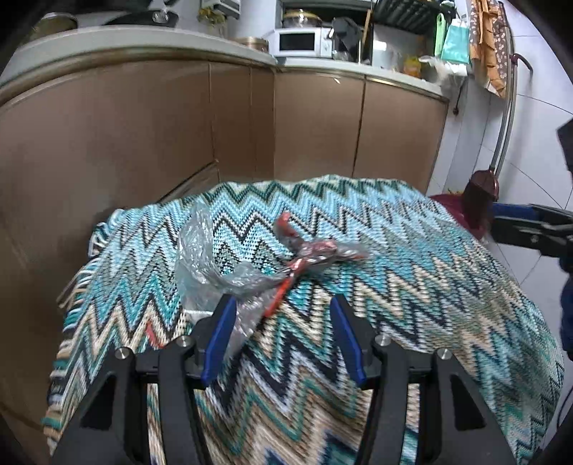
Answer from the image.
Measured in 3D, the distance from the point at (x=207, y=156) to the point at (x=360, y=414) is 645 millimeters.
From where the picture was taken, the point at (x=178, y=252) is about 171 millimeters away.
The segment joining the point at (x=178, y=252) and the point at (x=408, y=246) has a length of 270 millimeters.
The depth of the point at (x=119, y=244) is 236 millimeters.
